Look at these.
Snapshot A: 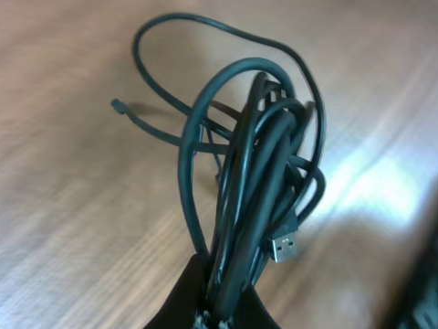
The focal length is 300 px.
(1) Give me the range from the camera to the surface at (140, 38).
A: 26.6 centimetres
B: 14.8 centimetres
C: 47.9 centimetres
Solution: A: 26.6 centimetres
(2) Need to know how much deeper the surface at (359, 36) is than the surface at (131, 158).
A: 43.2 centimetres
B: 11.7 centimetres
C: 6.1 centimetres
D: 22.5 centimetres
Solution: B: 11.7 centimetres
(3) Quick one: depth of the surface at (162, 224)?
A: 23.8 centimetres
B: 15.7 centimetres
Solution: A: 23.8 centimetres
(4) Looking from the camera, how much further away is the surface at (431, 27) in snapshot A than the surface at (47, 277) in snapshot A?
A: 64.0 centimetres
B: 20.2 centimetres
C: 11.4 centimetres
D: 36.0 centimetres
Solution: B: 20.2 centimetres
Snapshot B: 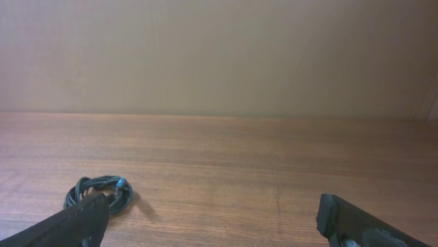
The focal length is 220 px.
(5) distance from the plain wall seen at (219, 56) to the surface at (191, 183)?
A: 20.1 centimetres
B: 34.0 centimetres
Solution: B: 34.0 centimetres
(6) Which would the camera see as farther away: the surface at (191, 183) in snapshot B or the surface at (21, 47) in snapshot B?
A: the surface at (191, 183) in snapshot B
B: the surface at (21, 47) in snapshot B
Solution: B: the surface at (21, 47) in snapshot B
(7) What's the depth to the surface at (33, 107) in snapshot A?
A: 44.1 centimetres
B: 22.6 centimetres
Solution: B: 22.6 centimetres
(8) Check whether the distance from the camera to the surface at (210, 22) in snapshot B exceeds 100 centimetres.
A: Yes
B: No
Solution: B: No
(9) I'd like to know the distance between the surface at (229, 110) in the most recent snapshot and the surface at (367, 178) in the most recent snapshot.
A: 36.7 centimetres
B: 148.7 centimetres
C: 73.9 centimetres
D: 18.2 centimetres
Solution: A: 36.7 centimetres
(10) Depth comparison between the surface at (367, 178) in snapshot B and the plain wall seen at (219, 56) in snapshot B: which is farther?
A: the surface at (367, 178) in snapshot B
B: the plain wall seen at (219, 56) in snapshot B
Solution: B: the plain wall seen at (219, 56) in snapshot B
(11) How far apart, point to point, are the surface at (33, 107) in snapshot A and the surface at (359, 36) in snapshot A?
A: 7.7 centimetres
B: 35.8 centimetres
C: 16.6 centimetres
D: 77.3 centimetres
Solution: B: 35.8 centimetres
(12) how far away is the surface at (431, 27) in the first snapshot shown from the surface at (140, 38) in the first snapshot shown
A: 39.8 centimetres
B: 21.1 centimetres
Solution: A: 39.8 centimetres
